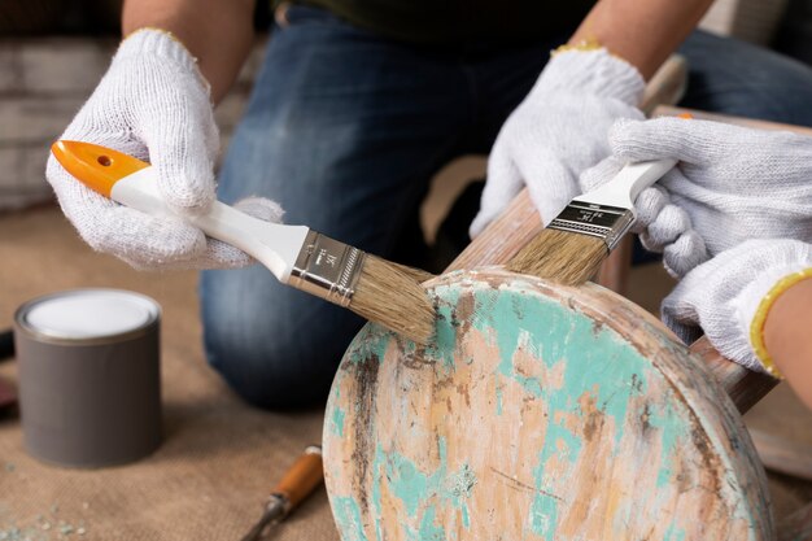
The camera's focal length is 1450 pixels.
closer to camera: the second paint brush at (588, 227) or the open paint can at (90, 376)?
the second paint brush

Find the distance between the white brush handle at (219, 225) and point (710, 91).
approximately 63.3 centimeters

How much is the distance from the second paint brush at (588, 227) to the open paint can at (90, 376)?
approximately 47.9 centimeters

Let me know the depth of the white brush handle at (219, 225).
approximately 77.2 centimeters

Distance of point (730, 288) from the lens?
approximately 76.4 centimeters

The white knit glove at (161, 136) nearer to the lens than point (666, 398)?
no

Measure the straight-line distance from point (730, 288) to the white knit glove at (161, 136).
approximately 31.7 centimeters

